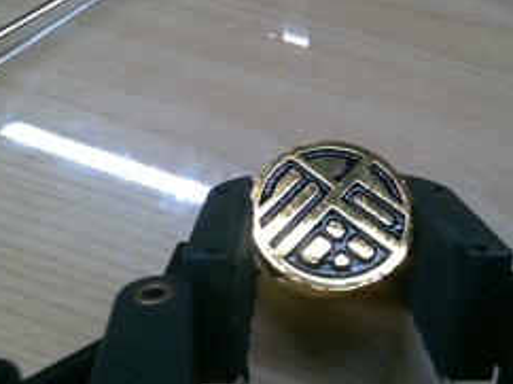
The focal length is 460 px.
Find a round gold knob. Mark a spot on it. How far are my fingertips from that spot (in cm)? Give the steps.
Where the fingertips would meet: pixel (321, 207), depth ≈ 11.2 cm
Round gold knob: pixel (331, 196), depth ≈ 8.7 cm
Ahead = object depth - fingertip depth = 8.7 - 11.2 = -2.5 cm
Right of the fingertips ≈ 0.0 cm
Down from the fingertips ≈ -0.3 cm
Distance = √(ahead² + right² + down²) = √((-2.5)² + 0.0² + (-0.3)²) = 2.5 cm
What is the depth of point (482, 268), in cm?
6.8
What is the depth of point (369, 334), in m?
0.108
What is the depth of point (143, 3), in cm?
16.4
